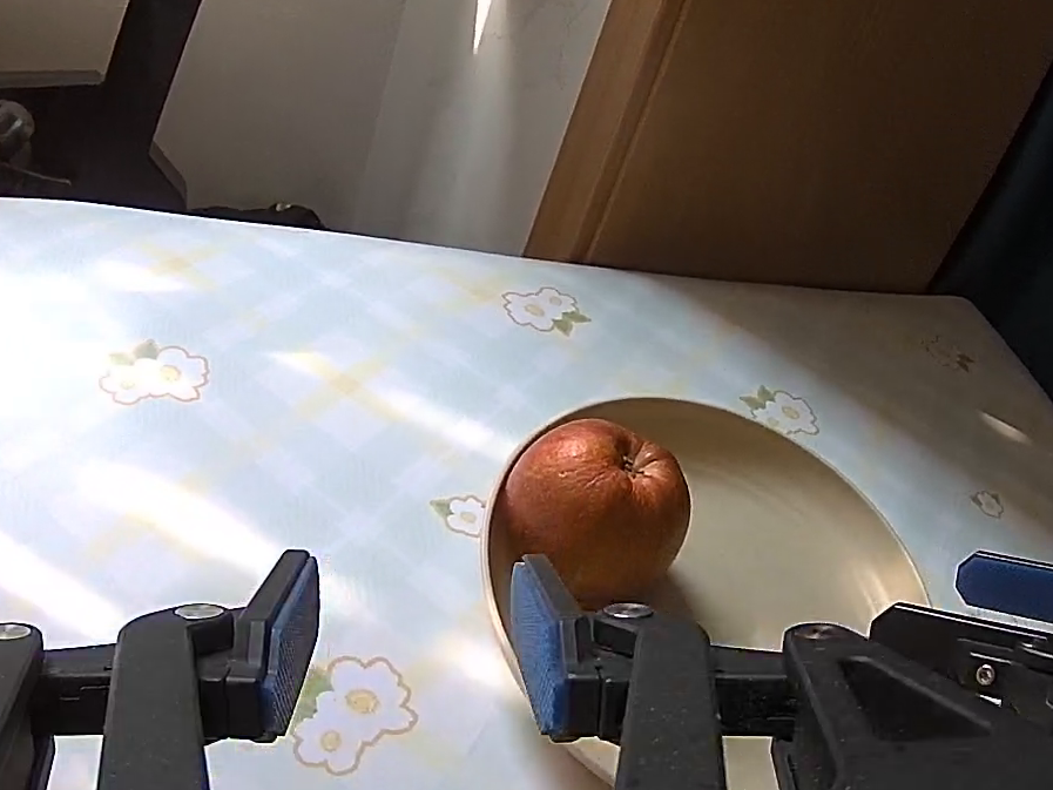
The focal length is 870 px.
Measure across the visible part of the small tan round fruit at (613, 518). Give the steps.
True size ≈ 6.3 cm
Edges: (525, 451), (671, 563)
Size in pixels = √((671 - 525)² + (563 - 451)²) = 184 px
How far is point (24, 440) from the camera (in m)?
0.285
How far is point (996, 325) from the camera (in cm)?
57.6
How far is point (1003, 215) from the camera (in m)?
0.537
